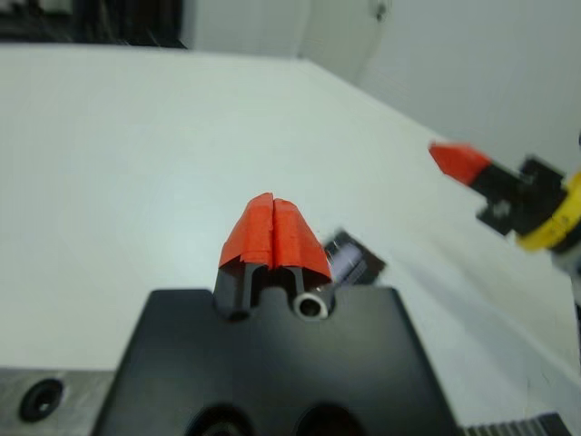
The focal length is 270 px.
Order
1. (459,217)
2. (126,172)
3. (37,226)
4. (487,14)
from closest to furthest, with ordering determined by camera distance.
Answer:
1. (37,226)
2. (126,172)
3. (459,217)
4. (487,14)

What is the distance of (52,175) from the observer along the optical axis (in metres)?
0.254

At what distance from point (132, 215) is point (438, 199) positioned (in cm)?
45.4

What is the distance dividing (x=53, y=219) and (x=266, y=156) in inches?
10.28

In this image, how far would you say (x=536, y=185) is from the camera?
0.224m

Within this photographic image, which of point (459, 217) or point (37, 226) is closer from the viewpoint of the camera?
point (37, 226)

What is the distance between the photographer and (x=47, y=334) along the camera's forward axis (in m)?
0.159

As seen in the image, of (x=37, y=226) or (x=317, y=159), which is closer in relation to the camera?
(x=37, y=226)

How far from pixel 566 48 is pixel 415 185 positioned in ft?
4.262

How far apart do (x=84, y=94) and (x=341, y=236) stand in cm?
39.9

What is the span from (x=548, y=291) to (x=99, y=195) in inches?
21.42

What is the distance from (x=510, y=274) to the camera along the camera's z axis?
0.353 meters

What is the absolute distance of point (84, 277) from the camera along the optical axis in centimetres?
19.3

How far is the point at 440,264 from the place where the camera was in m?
0.326

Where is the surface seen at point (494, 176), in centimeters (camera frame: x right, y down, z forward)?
(19.7, -4.6, 24.2)

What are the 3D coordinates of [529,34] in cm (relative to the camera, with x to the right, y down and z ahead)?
(112.1, -84.9, 113.1)

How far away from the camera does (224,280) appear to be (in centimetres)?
7.5

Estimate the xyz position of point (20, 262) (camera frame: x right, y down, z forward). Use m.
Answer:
(-0.175, 0.024, 0.186)

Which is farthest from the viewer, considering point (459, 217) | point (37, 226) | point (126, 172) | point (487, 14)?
point (487, 14)

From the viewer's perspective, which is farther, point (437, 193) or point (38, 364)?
point (437, 193)

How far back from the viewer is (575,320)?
31.9cm

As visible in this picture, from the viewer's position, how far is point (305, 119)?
1.784ft

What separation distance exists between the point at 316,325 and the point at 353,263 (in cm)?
21.5
